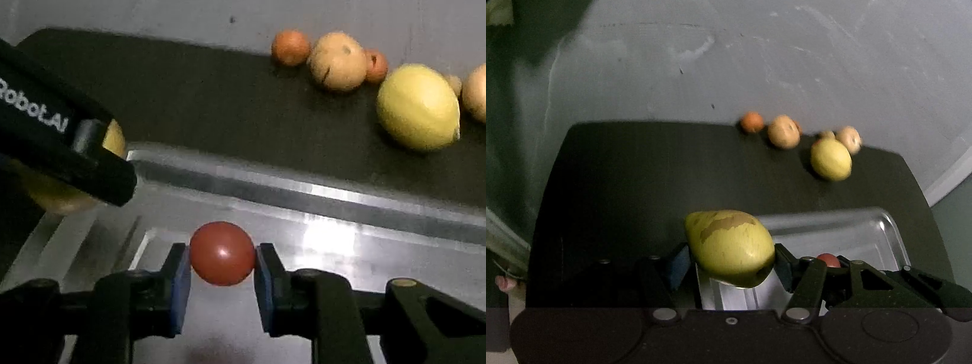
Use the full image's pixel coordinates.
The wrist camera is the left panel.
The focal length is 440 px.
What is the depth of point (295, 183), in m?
0.241
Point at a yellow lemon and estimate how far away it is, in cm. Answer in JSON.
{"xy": [419, 106], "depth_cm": 26.3}
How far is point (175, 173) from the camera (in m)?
0.252
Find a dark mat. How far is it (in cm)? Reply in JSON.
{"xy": [218, 106], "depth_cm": 32.1}
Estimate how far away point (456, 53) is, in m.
0.330
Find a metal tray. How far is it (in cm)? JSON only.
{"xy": [336, 197], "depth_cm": 23.6}
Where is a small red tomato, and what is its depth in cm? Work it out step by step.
Position in the image: (221, 253)
Edge pixels: (222, 221), (222, 287)
Size in the image = 287 − 221 = 66 px
Real size ≈ 2.3 cm
Distance = focal length × real size / size in the image = 440 × 2.3 / 66 = 15.3 cm
